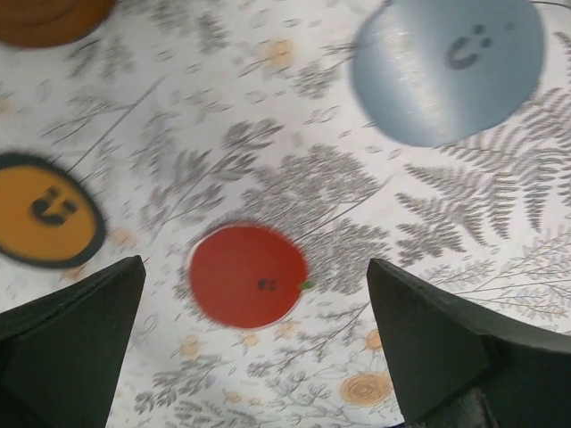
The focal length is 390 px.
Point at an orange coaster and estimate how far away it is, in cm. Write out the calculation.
Location: (248, 269)
Endpoints: (194, 251), (296, 302)
Span in the image = sqrt((296 - 194)^2 + (302 - 251)^2) = 114 px
Actual span ≈ 7.7 cm
Depth = focal length * actual span / span in the image = 390 * 7.7 / 114 = 26.3 cm
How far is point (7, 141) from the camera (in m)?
0.216
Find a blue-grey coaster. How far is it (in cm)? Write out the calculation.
Location: (448, 61)
Endpoints: (352, 73), (540, 73)
Span in the image = 540 - 352 = 188 px
Actual span ≈ 9.1 cm
Depth = focal length * actual span / span in the image = 390 * 9.1 / 188 = 18.9 cm
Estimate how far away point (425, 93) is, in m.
0.193
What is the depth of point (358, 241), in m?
0.238
